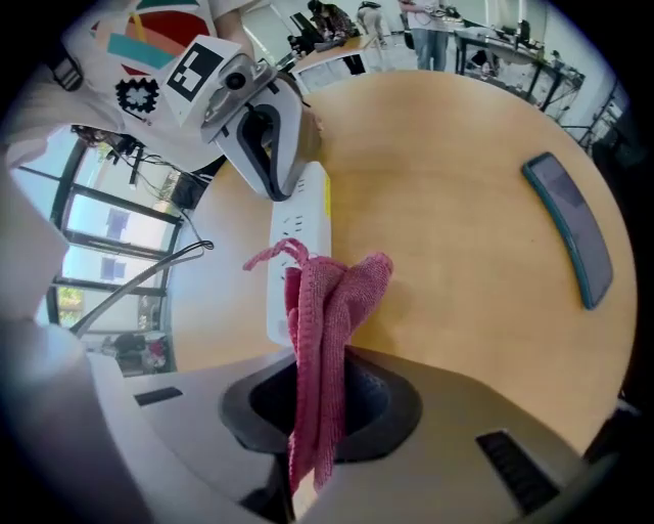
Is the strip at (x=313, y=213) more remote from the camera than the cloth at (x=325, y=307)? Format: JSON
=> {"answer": true}
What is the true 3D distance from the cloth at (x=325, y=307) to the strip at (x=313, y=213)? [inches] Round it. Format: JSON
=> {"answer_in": 3}
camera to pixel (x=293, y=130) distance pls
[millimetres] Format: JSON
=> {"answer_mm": 102}
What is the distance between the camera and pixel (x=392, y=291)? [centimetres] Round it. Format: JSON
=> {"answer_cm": 13}
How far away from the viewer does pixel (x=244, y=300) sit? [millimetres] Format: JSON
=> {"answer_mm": 208}
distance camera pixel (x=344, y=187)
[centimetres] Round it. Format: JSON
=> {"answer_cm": 16}
